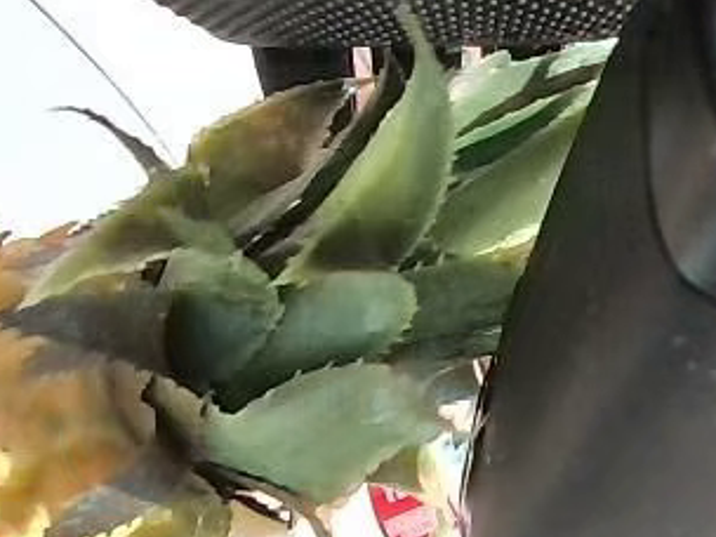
Input: Which is the closer of the two, the point at x=625, y=168 or the point at x=74, y=380?
Output: point at x=625, y=168
Input: Which is the closer of the two, the point at x=432, y=31 or the point at x=297, y=76?
Output: point at x=432, y=31
Input: Which is the closer of the two, the point at x=663, y=29 or the point at x=312, y=57?
Output: point at x=663, y=29
Input: Estimate depth: the point at x=368, y=422. Use m.
Output: 0.098
